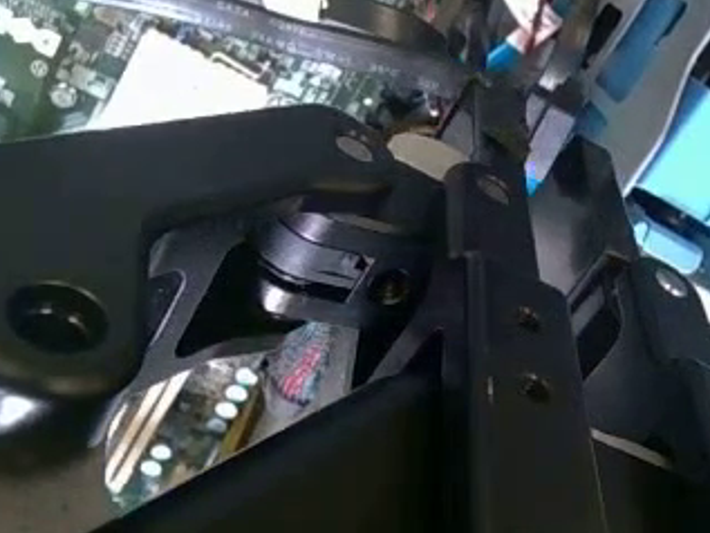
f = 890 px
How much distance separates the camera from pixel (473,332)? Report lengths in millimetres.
87 millimetres

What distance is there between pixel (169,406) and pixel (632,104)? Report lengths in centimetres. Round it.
23 centimetres

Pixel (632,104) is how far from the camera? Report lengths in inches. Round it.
8 inches

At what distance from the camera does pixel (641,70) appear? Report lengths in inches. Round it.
8 inches

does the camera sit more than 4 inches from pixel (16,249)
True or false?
False

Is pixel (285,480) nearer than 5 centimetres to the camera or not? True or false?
False

